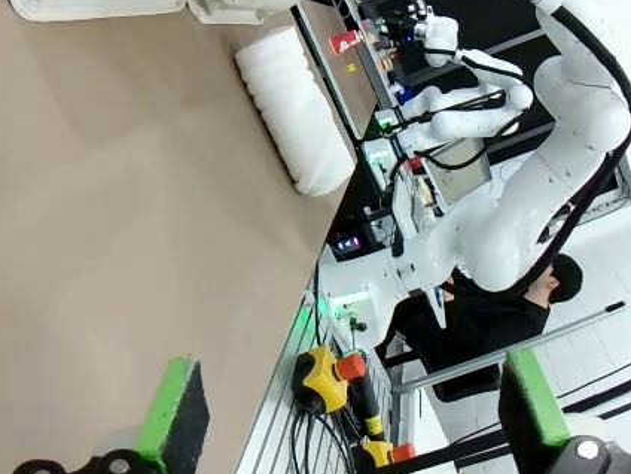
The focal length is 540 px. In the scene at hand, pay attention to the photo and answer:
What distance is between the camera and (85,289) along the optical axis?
278 mm

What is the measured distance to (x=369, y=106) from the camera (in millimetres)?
2646

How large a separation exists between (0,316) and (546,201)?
82.0 cm

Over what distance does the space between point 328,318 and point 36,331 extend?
31.43 inches

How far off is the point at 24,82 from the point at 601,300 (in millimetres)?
3721

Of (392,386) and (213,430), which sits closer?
(213,430)

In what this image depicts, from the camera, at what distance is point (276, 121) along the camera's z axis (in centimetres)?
64.1

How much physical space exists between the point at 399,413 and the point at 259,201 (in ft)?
2.727

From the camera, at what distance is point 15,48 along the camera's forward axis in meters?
0.276

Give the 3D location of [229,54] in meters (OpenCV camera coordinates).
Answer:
(-0.106, -0.222, 0.629)

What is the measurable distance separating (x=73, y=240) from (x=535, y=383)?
0.830 ft

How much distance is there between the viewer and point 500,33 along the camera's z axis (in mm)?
3898

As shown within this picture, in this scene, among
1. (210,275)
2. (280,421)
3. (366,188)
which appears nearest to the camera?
(210,275)

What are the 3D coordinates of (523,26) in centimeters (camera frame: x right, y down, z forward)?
(163.4, -166.7, 383.0)

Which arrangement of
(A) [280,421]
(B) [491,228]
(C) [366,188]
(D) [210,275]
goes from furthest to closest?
(C) [366,188] > (B) [491,228] > (A) [280,421] > (D) [210,275]

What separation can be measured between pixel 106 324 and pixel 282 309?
0.243 metres

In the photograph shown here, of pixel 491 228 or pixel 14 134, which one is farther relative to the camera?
pixel 491 228

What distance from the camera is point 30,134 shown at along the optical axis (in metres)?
0.273

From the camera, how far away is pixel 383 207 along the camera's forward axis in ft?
6.880

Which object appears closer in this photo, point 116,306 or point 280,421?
point 116,306

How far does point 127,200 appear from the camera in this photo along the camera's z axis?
0.344 meters

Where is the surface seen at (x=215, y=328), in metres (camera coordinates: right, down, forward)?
(-0.074, 0.067, 0.387)

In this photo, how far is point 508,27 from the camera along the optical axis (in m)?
3.868
